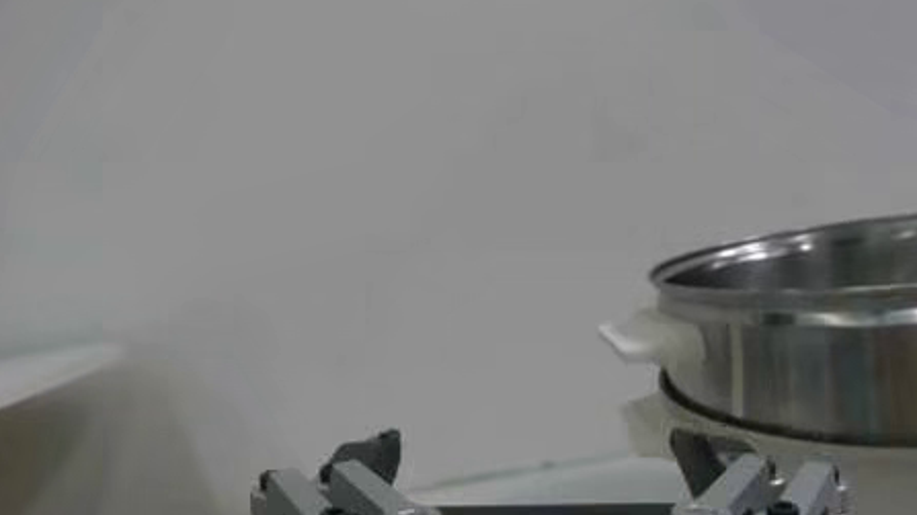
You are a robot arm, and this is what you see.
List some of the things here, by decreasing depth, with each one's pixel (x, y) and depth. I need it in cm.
white plastic handle: [647, 421]; 40.2 cm
white plastic handle: [649, 335]; 37.5 cm

